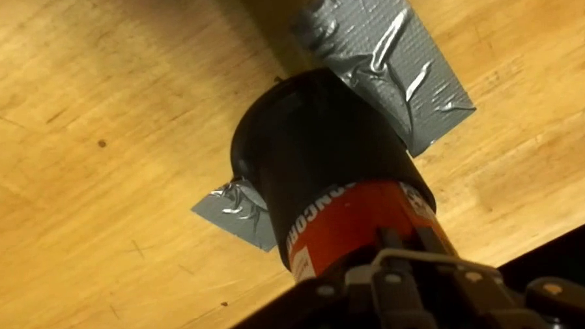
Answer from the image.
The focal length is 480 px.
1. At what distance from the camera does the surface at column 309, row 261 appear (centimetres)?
About 18.6 cm.
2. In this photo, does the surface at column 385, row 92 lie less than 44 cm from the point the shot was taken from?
Yes.
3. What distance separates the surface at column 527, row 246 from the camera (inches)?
About 16.2 in.
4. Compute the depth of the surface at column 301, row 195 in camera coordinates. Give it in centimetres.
About 20.5 cm.
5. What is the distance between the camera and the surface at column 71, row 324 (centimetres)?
About 33.8 cm.
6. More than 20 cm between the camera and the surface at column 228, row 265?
Yes.
